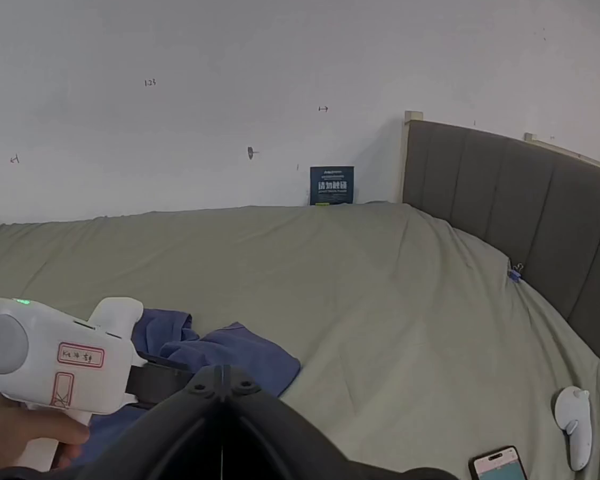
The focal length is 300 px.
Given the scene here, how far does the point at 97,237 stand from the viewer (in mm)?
752

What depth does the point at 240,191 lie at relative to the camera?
1.09m

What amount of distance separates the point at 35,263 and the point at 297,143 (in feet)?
3.09

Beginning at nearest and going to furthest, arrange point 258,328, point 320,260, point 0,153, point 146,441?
1. point 146,441
2. point 258,328
3. point 320,260
4. point 0,153

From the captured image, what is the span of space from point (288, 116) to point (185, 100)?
36.6 cm

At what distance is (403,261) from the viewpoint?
67.2 centimetres

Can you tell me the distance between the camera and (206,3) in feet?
2.61

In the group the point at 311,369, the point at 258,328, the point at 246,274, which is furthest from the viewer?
the point at 246,274

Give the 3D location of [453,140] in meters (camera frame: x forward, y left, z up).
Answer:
(0.806, -0.464, 0.280)

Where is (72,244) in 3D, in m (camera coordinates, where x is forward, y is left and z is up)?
(0.703, 0.651, -0.012)

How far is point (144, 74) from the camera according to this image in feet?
2.77

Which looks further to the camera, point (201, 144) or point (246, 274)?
point (201, 144)

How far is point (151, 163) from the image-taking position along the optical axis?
97.2 centimetres

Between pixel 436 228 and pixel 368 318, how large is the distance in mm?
445

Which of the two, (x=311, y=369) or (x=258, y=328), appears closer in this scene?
(x=311, y=369)

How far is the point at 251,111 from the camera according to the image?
990mm

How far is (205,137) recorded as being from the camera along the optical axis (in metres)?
0.99

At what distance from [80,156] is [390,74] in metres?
1.23

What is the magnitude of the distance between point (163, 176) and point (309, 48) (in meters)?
0.71

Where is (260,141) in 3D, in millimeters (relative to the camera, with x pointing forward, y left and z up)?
(1041, 132, 350)

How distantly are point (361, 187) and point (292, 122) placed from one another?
1.223 feet

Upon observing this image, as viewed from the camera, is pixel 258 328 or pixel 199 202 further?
pixel 199 202

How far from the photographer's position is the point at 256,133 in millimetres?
1026
